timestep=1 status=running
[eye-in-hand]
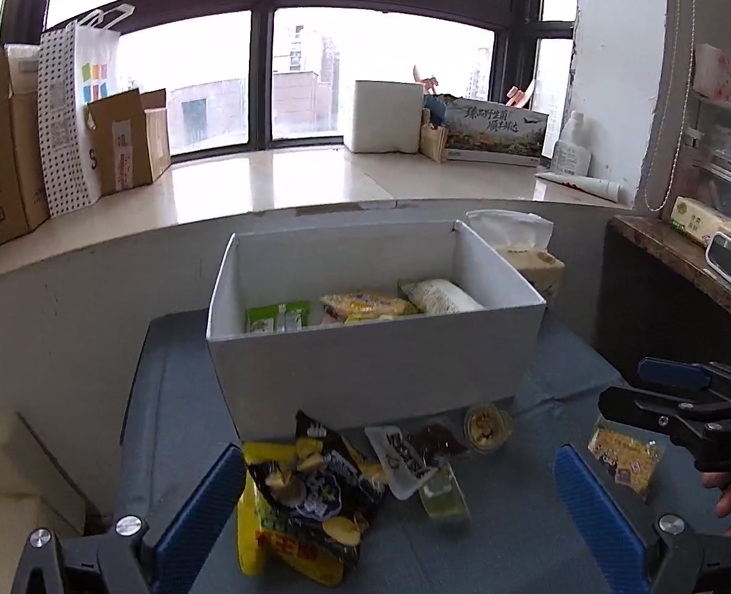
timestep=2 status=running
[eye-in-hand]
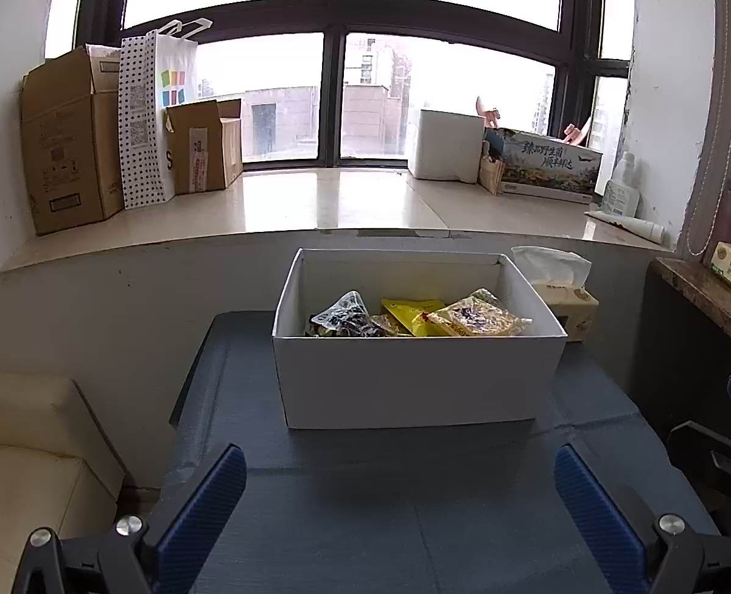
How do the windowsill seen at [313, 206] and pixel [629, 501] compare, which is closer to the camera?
Should be pixel [629, 501].
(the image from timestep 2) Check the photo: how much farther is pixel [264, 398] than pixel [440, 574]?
Pixel [264, 398] sits 0.181 m further back.
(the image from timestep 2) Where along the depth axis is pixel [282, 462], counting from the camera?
Close to 0.339 m.
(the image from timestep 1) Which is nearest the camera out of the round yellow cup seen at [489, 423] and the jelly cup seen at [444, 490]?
I'd say the jelly cup.
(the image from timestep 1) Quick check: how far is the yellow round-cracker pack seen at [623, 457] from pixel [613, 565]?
Looks like 0.289 m.
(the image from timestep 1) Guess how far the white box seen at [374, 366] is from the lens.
The camera is 0.296 m from the white box seen at [374, 366].
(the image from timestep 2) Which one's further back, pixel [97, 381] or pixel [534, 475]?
Pixel [97, 381], I'd say.
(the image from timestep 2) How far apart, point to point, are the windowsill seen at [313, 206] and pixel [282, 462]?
My estimate is 0.447 m.
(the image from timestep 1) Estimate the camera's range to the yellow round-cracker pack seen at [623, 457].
0.263 m from the camera.
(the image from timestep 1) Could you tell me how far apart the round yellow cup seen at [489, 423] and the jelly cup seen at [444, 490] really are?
That's roughly 0.083 m.
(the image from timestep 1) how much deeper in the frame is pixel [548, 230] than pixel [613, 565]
Close to 0.426 m.
